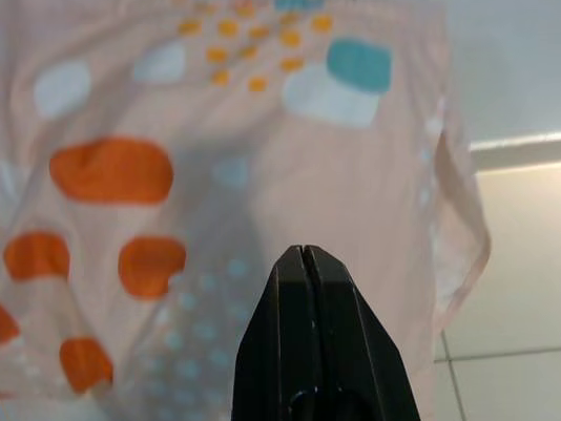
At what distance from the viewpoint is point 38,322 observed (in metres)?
0.309

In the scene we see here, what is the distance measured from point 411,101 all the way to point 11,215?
317mm

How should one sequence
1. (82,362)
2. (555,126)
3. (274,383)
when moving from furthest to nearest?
1. (555,126)
2. (82,362)
3. (274,383)

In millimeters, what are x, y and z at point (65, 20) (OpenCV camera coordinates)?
(-170, -151, 329)

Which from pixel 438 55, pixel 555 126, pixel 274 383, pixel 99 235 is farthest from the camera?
pixel 555 126

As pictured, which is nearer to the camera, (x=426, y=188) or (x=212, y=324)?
(x=212, y=324)

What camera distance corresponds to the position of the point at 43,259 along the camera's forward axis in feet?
0.930

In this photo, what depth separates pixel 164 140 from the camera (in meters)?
0.308

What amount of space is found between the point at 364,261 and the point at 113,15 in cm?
28.5

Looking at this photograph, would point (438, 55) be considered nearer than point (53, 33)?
No

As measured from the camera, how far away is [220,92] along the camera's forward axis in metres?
0.318

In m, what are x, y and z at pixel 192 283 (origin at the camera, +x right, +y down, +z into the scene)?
(-0.062, 0.052, 0.301)

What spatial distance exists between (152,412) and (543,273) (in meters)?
0.813

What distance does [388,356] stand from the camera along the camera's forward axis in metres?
0.075

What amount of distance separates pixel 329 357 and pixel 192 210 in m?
0.244

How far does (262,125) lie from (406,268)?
152mm

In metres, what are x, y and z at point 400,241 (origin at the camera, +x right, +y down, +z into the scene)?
(0.091, 0.024, 0.324)

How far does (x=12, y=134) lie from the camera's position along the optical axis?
29.7 cm

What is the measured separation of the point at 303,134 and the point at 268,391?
26.3cm

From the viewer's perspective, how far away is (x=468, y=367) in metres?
0.804

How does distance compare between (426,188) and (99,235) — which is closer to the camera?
(99,235)

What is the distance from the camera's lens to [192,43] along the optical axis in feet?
1.089

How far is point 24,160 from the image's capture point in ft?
0.965
